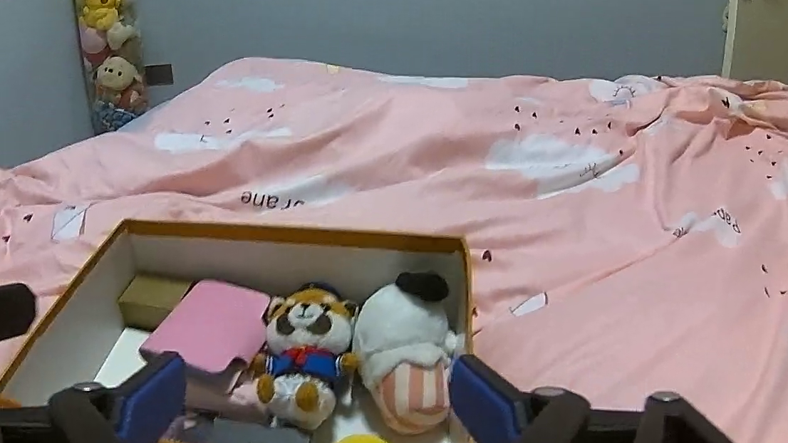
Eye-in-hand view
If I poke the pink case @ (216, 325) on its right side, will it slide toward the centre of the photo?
no
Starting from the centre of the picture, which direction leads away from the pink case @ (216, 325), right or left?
right
